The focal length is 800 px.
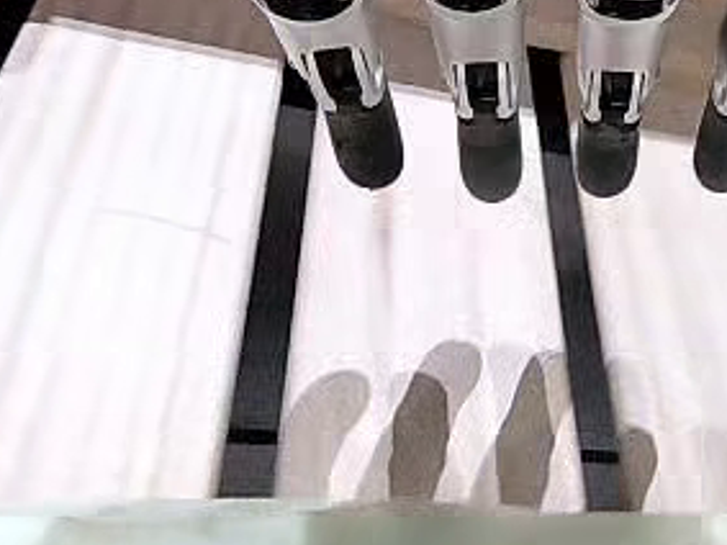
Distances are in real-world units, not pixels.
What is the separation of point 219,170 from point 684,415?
14.8 cm

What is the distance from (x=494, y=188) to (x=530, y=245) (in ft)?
0.276

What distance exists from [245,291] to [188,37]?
0.328 feet

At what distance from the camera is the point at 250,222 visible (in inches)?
9.24

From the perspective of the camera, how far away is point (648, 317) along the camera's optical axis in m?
0.229

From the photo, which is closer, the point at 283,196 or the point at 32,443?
the point at 32,443

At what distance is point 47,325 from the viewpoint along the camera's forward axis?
206mm

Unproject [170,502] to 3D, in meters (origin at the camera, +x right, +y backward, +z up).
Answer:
(-0.039, -0.178, -0.049)

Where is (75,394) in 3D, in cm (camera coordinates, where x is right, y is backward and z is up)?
(-6.1, -19.5, -2.8)

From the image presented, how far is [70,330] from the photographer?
0.676 ft

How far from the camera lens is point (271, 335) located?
21.2 centimetres

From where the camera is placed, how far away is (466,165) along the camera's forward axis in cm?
16.1

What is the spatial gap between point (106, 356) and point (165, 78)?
0.328ft

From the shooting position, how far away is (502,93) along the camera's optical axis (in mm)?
151

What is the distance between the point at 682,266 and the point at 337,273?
0.108 m

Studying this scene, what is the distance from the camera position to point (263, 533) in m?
0.172

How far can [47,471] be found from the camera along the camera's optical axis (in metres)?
0.183

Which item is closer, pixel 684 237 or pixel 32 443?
pixel 32 443

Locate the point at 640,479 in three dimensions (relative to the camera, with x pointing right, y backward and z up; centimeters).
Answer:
(7.1, -19.5, -5.4)

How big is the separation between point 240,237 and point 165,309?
0.030m
